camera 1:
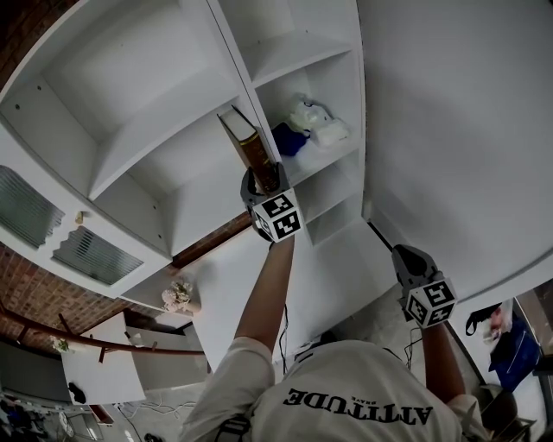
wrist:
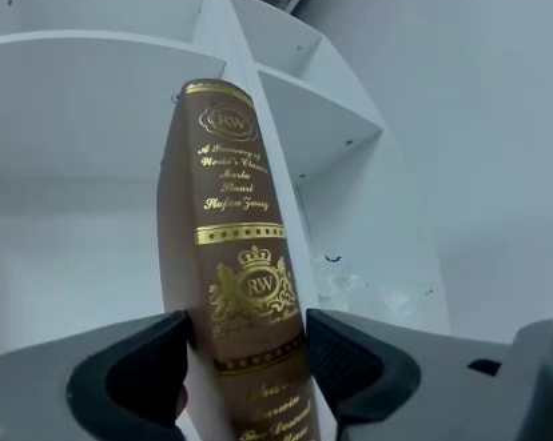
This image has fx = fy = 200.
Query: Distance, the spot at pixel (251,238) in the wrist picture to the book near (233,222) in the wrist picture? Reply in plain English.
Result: Somewhere around 9mm.
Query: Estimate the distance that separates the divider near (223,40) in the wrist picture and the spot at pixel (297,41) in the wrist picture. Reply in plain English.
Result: Just about 358mm.
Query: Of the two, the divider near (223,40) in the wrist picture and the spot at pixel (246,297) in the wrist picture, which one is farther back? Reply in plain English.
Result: Looks like the divider near (223,40) in the wrist picture.
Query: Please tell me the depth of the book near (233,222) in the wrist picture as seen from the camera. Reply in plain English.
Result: Roughly 74mm.
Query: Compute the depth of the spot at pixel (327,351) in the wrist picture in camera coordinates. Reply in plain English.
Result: Around 69mm.
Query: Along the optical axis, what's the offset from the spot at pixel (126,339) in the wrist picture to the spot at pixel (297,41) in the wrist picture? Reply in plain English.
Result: 343mm more distance.
